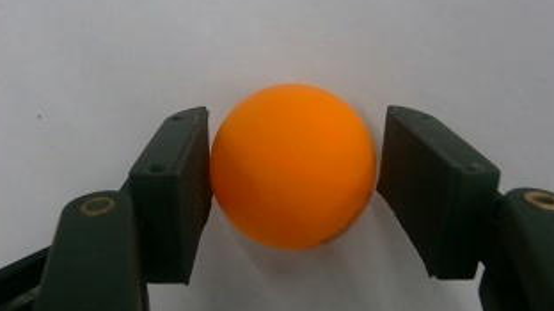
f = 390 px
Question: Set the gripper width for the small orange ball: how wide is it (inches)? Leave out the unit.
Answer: 1.5

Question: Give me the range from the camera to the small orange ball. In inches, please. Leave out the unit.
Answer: 3.4

